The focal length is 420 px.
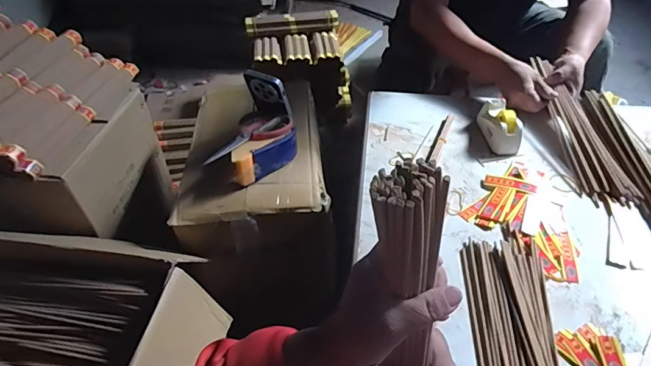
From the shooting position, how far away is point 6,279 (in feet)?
2.368

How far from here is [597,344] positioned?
500 mm

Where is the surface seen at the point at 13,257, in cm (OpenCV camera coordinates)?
(-48.9, 11.9, 71.6)

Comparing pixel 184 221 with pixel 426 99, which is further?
pixel 426 99

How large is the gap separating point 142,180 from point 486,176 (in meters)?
0.769

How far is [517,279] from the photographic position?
57.9 centimetres

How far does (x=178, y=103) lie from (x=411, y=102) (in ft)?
3.492

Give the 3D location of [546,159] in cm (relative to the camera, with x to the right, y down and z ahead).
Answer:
(41.6, -4.3, 76.3)

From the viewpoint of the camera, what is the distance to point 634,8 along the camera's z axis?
2.095m

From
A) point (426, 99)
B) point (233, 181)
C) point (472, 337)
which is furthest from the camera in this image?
point (426, 99)

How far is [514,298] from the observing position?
559 mm

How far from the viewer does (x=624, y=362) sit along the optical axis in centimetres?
47.8

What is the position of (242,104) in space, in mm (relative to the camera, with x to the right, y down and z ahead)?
(-172, -166, 929)

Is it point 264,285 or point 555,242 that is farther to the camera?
point 264,285

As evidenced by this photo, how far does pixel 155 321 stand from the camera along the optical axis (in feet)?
1.949

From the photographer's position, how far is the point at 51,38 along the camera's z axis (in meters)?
0.910

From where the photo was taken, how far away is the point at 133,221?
103.2 cm

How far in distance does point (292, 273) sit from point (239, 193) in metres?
0.195

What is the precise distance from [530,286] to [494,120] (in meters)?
0.349

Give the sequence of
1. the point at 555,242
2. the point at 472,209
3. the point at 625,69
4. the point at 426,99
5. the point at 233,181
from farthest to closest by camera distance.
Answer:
the point at 625,69, the point at 426,99, the point at 233,181, the point at 472,209, the point at 555,242

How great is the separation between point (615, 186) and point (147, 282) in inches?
30.77

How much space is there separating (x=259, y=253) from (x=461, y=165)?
0.413 m

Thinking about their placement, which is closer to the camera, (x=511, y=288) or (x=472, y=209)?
(x=511, y=288)
